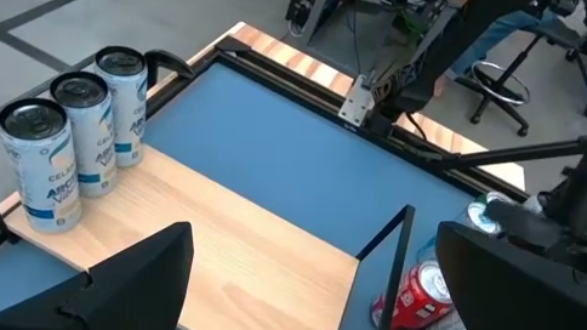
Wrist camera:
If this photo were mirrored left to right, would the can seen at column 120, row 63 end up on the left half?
no
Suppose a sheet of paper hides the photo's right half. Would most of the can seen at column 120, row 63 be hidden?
no
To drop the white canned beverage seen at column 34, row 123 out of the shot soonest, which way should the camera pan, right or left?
right
